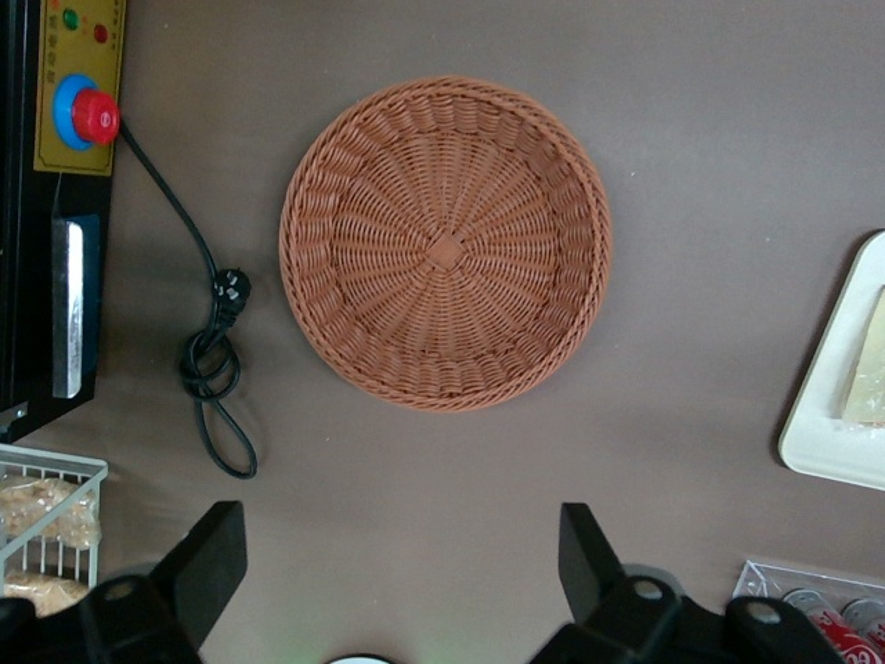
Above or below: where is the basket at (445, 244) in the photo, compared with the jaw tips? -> above
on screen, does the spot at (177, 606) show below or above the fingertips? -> below
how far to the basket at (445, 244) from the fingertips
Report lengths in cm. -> 38.0 cm
